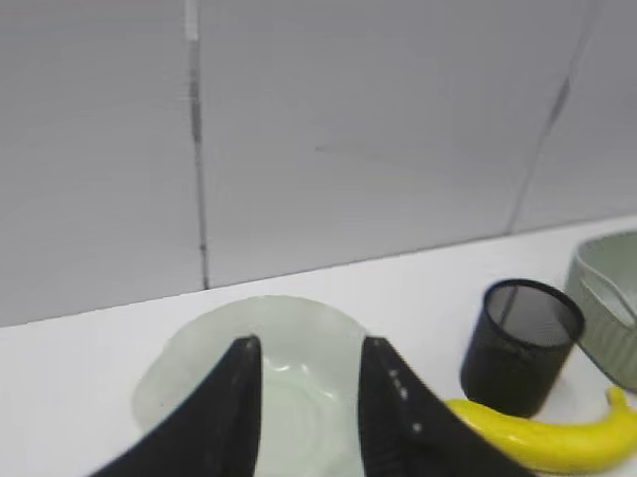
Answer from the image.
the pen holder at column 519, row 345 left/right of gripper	right
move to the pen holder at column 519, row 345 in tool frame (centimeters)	right by 17.1, then down by 15.6, then forward by 26.0
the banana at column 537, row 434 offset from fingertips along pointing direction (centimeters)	23.2
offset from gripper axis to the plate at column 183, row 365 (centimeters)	left by 10.6, then down by 19.6
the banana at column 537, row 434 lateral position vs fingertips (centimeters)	right by 18.4
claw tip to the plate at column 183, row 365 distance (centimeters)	36.4
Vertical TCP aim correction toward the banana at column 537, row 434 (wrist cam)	down
